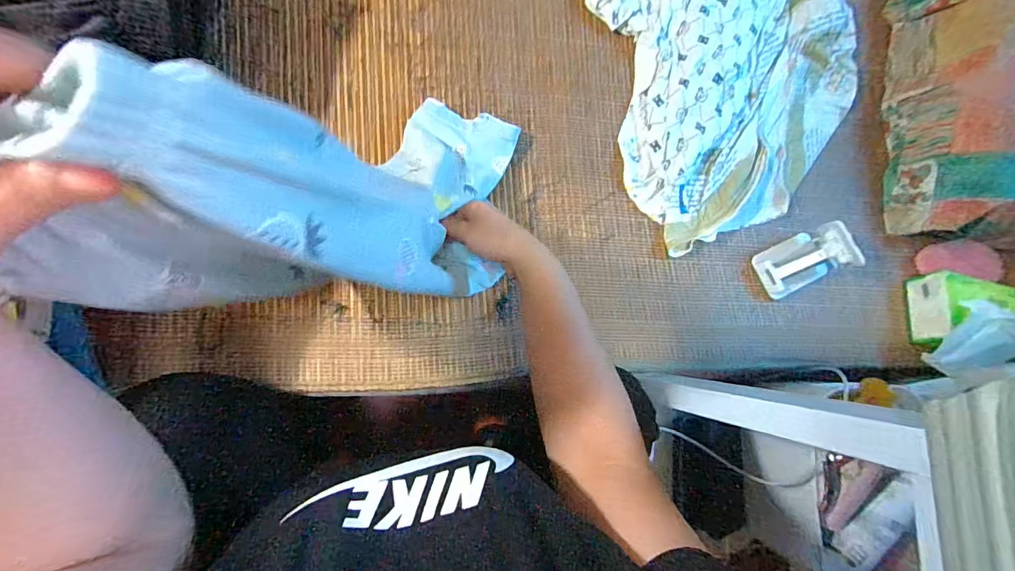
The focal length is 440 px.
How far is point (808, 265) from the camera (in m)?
0.56
